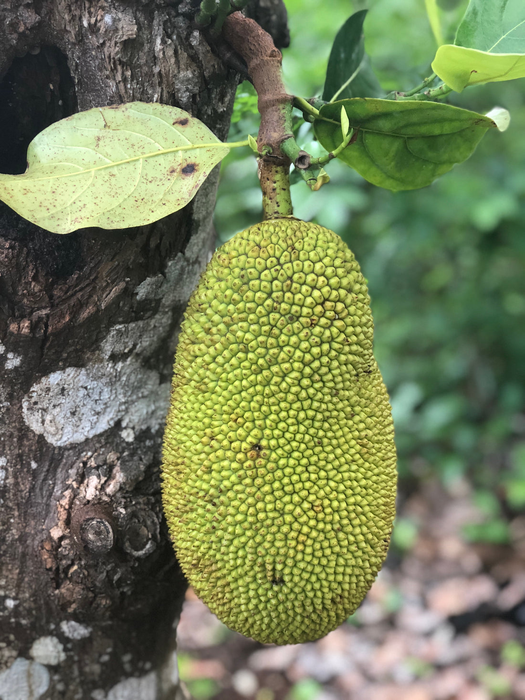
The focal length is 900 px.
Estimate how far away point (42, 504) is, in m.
0.739
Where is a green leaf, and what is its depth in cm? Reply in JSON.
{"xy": [402, 139], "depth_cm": 70.4}
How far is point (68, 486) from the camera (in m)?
0.736
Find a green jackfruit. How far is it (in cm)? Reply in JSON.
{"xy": [278, 434], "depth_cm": 65.4}
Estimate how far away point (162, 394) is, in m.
0.793
